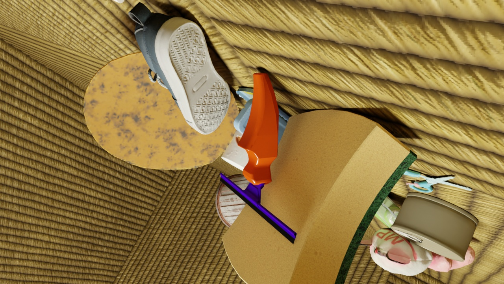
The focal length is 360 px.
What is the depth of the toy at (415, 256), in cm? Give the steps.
Endpoints: (360, 242), (466, 265)
True span ≈ 22.9 cm
Span in pixels = √((466 - 360)² + (265 - 242)²) = 108 px
Distance = focal length × true span / span in pixels = 360 × 22.9 / 108 = 76.3 cm
